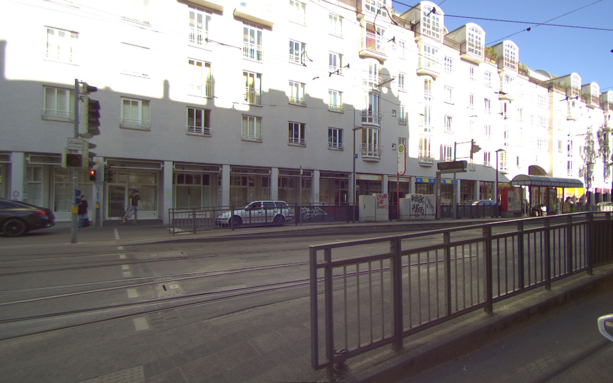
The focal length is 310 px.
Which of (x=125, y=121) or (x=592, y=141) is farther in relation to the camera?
(x=592, y=141)

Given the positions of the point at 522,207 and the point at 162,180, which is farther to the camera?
the point at 522,207

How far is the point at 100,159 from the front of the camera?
16.2 m

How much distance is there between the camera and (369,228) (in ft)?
43.7

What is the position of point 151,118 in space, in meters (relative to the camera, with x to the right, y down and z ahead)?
(-8.66, -3.98, 17.26)

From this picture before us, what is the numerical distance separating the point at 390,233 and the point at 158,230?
33.4 ft

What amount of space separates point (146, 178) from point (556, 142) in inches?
1939

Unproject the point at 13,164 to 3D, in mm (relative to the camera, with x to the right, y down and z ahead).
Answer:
(-13684, -1325, 14580)

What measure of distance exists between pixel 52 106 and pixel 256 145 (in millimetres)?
10493

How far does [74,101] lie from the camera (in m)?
16.0

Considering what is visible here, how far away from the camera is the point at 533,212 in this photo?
2076cm

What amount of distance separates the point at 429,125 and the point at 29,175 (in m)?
29.7

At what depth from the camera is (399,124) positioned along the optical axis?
27.2 m

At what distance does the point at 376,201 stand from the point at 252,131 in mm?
9436

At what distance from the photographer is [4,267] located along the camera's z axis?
694cm

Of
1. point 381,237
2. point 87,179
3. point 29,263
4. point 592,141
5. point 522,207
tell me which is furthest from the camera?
point 592,141

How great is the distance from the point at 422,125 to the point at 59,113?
1035 inches

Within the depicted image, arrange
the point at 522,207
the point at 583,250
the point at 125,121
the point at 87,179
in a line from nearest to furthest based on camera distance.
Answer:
the point at 583,250 < the point at 125,121 < the point at 87,179 < the point at 522,207

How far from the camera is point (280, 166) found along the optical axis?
24.5 metres

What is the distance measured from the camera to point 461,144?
31771 mm

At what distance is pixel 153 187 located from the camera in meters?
20.4

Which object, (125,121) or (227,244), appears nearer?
(227,244)

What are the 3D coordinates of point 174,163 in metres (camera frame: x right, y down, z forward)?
(-8.87, -1.91, 20.81)
